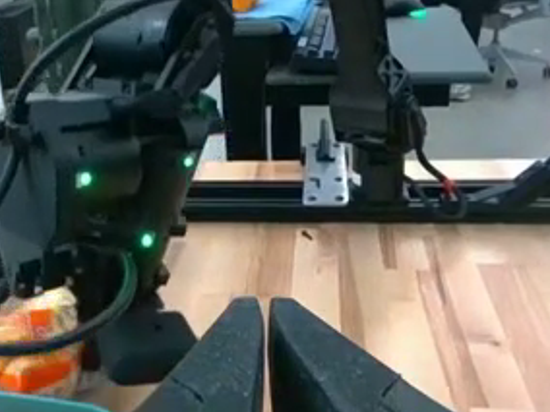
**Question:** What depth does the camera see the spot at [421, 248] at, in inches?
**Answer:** about 25.6 inches

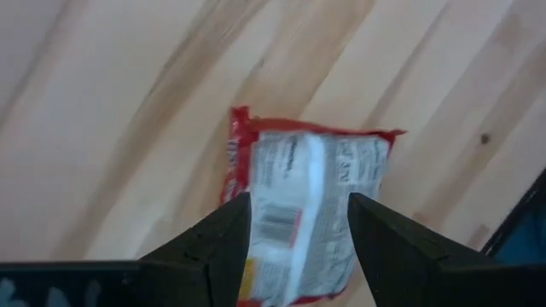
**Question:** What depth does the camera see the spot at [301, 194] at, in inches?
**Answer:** about 6.6 inches

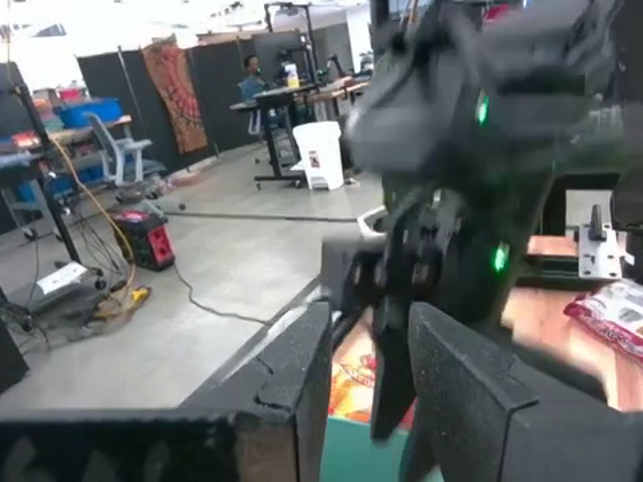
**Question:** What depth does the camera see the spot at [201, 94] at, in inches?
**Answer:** about 207.8 inches

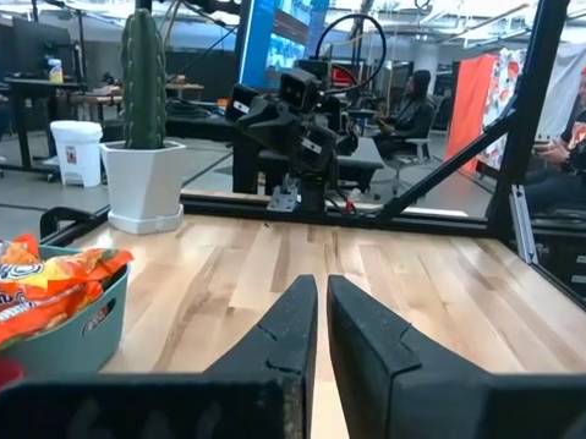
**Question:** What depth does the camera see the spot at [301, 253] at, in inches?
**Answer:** about 24.6 inches

